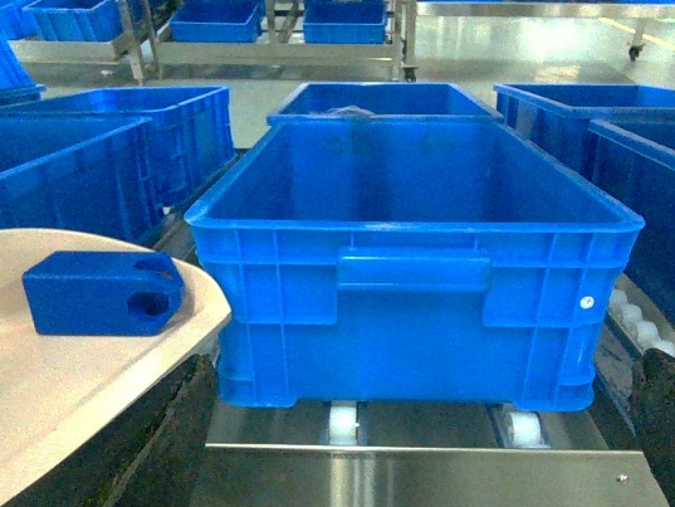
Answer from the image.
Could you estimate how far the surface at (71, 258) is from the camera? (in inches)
It's roughly 13.7 inches from the lens.
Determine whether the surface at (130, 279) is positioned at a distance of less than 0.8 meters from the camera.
Yes.
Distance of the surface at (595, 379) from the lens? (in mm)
Maybe 414 millimeters.
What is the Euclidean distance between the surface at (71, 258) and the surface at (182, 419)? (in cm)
Somewhere around 30.7 centimeters.
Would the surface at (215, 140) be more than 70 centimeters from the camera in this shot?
Yes.
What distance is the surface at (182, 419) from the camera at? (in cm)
Around 8.4 centimeters.
